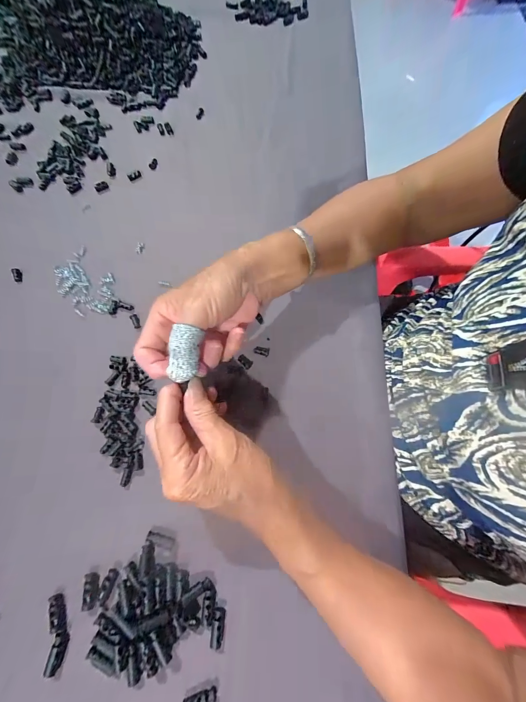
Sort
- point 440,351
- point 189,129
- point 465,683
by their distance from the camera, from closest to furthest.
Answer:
point 465,683 → point 440,351 → point 189,129

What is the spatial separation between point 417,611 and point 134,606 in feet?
0.704

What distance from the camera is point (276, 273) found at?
260 millimetres

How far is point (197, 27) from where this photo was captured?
52.9 cm

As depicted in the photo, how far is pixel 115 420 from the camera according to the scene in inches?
11.15

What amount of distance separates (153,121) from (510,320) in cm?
53.8

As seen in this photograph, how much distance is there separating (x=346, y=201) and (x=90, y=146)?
38.9 centimetres

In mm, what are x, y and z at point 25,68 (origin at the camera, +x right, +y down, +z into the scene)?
(-393, -466, 469)

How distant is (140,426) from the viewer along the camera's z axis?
0.288 meters

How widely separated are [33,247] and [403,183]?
0.623m

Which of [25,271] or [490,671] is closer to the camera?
[490,671]

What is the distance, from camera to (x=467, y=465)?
0.209 metres

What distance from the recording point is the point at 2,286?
1.820 ft

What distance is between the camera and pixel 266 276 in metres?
0.254

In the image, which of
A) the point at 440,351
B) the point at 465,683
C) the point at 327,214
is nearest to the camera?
the point at 465,683

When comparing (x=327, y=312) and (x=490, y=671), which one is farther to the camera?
(x=327, y=312)

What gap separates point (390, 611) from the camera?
198 millimetres

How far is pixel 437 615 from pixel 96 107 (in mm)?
739

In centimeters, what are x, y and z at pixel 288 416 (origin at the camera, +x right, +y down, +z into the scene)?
(2.7, 6.8, 29.5)

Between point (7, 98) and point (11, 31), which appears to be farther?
point (11, 31)

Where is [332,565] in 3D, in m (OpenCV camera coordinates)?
(0.050, 0.153, 0.204)

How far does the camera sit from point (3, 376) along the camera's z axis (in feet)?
1.930

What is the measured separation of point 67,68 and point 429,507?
2.650ft
